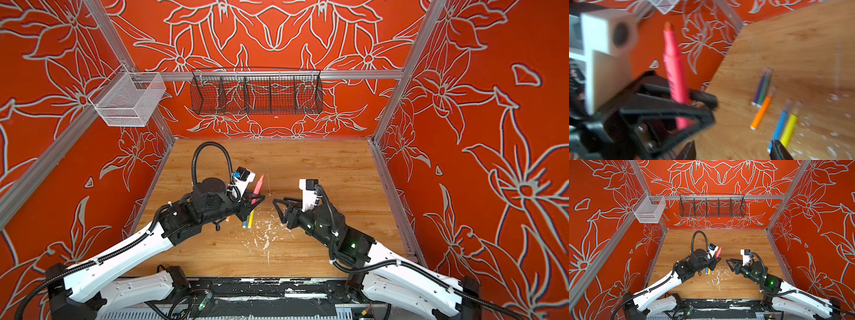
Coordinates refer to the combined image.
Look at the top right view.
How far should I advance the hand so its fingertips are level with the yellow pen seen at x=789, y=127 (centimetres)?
18.7
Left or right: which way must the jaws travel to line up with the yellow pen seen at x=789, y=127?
right
